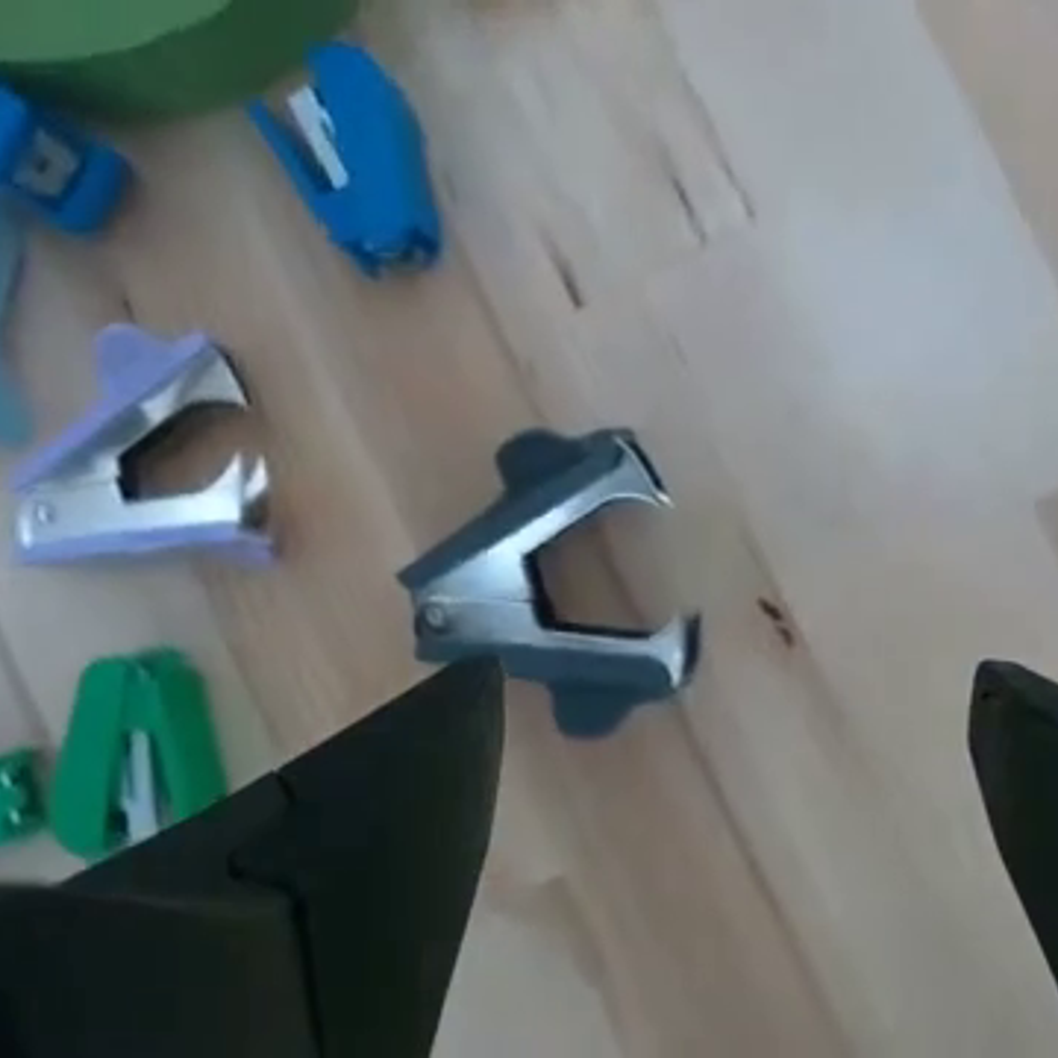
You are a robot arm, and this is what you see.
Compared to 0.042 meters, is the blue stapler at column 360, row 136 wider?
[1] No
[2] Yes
[1] No
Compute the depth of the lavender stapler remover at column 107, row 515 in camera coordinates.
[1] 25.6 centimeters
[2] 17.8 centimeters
[2] 17.8 centimeters
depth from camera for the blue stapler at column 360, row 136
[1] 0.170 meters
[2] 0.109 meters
[1] 0.170 meters
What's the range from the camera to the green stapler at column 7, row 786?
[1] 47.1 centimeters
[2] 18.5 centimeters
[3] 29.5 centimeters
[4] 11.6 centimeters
[2] 18.5 centimeters
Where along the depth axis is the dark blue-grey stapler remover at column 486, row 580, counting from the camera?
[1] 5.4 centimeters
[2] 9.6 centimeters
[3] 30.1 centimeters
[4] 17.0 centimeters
[4] 17.0 centimeters
